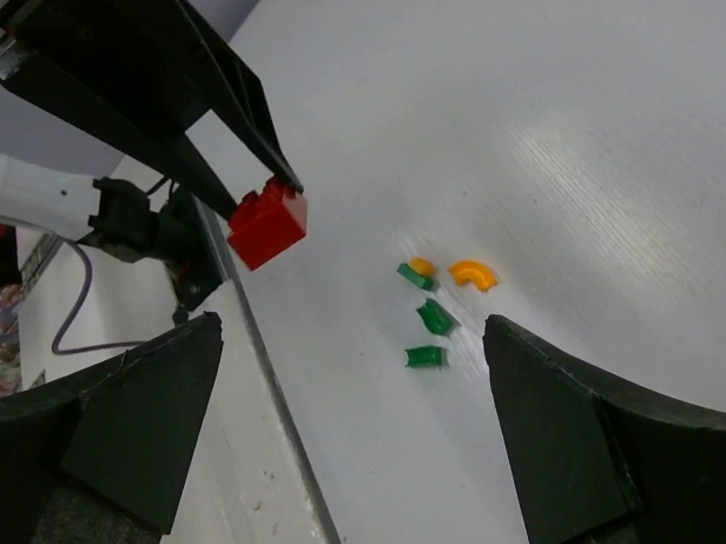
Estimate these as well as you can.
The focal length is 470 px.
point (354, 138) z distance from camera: 0.513 metres
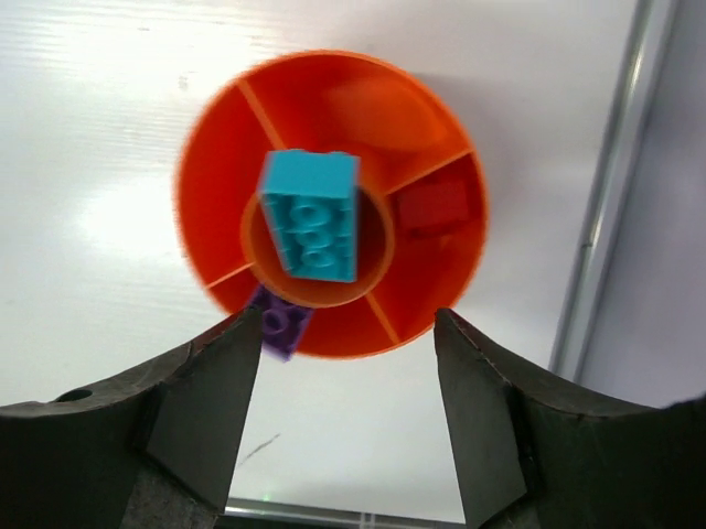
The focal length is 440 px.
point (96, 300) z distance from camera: 0.344 metres
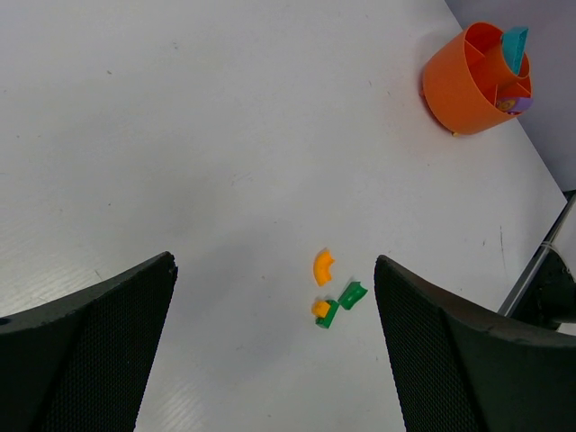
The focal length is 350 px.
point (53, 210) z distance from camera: 0.317 metres
